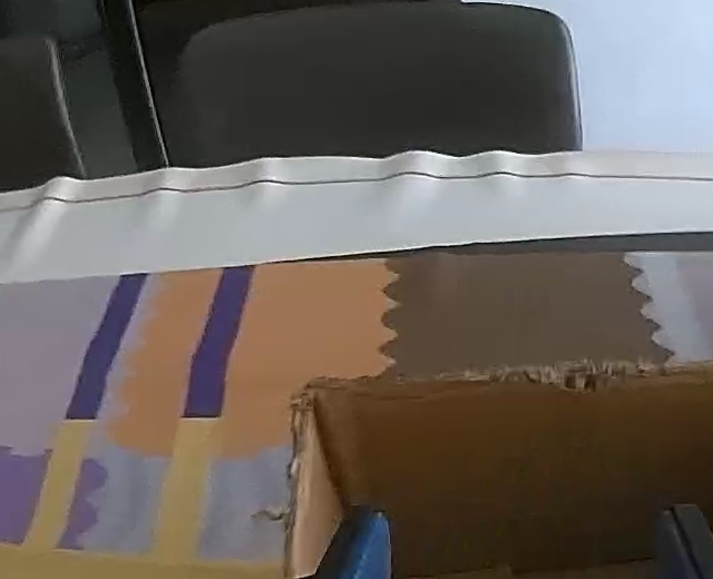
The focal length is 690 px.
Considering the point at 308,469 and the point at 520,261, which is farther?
the point at 520,261

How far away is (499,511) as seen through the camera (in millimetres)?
254

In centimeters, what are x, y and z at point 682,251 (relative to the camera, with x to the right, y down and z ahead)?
(23.9, -3.2, 46.6)

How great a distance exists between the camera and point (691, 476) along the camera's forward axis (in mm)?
235

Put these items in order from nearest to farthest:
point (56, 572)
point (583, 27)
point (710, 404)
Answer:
1. point (710, 404)
2. point (56, 572)
3. point (583, 27)

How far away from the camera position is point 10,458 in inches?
15.46

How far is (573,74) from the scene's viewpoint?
0.57 m

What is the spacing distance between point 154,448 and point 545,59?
44.7cm

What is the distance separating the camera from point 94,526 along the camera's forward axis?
351 mm

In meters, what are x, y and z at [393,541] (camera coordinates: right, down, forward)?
(0.013, 0.105, 0.273)

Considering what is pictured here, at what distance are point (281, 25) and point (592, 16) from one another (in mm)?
841

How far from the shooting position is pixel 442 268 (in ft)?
1.55

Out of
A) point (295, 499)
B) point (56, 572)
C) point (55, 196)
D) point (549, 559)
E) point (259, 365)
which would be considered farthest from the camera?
point (55, 196)

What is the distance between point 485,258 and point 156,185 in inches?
12.17

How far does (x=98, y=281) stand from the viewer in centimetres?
51.1

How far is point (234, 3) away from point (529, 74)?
2.84 metres

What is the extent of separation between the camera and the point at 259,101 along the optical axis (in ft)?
1.99

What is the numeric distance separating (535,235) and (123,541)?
1.144 feet

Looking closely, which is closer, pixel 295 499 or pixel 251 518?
pixel 295 499

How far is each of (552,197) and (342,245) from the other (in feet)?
0.56

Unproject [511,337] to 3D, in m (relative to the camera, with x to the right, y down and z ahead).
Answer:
(0.096, 0.030, 0.418)

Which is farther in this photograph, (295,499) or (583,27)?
(583,27)

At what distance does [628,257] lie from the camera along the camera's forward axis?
463 mm
